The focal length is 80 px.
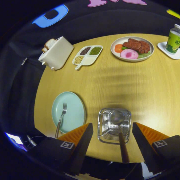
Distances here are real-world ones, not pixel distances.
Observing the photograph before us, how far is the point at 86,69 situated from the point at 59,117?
0.939 ft

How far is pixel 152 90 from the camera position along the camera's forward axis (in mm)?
210

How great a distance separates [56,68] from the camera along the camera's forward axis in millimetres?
495

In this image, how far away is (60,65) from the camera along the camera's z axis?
0.480 m

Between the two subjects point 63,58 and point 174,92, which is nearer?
point 174,92

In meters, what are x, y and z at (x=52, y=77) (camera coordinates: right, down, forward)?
(-0.259, -0.095, 0.516)

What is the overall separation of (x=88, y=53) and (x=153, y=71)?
33.7 centimetres

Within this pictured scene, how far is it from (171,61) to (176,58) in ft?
0.107

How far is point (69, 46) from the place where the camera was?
1.637ft

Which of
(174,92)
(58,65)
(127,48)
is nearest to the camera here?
(174,92)

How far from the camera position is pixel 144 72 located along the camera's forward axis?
244 millimetres

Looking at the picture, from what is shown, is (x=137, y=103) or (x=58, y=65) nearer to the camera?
(x=137, y=103)

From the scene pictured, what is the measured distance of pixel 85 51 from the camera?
1.421ft

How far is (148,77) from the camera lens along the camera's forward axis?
0.755 feet

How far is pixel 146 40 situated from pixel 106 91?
1.121 ft

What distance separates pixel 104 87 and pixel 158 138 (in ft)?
0.860

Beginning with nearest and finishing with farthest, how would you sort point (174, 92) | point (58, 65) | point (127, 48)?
point (174, 92)
point (127, 48)
point (58, 65)

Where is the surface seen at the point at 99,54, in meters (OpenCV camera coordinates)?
(0.036, -0.208, 0.388)

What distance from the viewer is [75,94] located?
362 mm

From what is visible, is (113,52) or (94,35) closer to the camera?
(113,52)

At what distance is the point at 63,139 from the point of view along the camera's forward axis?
8.6cm

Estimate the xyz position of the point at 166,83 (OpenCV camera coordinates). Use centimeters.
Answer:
(25.4, -2.8, 18.7)

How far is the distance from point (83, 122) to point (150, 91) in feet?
0.872
